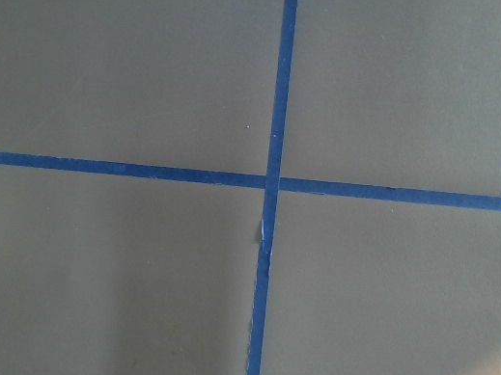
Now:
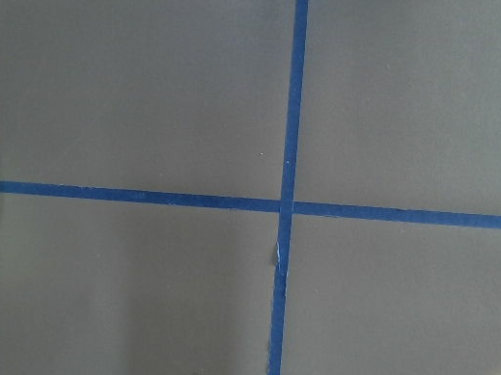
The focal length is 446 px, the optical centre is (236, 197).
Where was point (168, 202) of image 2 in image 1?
[149, 176]
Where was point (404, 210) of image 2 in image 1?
[395, 189]
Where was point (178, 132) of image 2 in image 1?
[161, 102]
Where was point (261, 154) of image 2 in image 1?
[247, 127]
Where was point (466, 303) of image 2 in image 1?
[457, 286]
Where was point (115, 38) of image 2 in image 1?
[97, 1]
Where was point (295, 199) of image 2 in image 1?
[282, 174]
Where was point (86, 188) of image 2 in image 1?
[64, 159]
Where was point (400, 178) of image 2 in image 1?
[391, 155]
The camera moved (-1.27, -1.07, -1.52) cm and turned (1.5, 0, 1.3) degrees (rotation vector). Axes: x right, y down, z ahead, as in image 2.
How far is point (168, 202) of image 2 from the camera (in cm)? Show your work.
Match in image 1: (149, 176)
Lens distortion: small
With the camera's turn undone = (149, 176) rotated by (-1.5, 0, -1.3) degrees = (149, 190)
Disparity in x = 149 − 168 = -19 px
Pixels from centre = 149 − 236 = -87 px
Depth = (focal length × move right − pixels from centre × move ahead) ÷ disparity = (446 × (-1.27) − (-87) × (-1.52)) ÷ (-19) = (-566.42 − 132.24) ÷ (-19) = -698.66 ÷ (-19) = 36.8 cm
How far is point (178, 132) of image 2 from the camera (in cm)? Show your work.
Match in image 1: (161, 102)
Lens distortion: small
With the camera's turn undone = (161, 102) rotated by (-1.5, 0, -1.3) degrees = (159, 116)
Disparity in x = 159 − 178 = -19 px
Pixels from centre = 159 − 236 = -77 px
Depth = (focal length × move right − pixels from centre × move ahead) ÷ disparity = (446 × (-1.27) − (-77) × (-1.52)) ÷ (-19) = (-566.42 − 117.04) ÷ (-19) = -683.46 ÷ (-19) = 36.0 cm
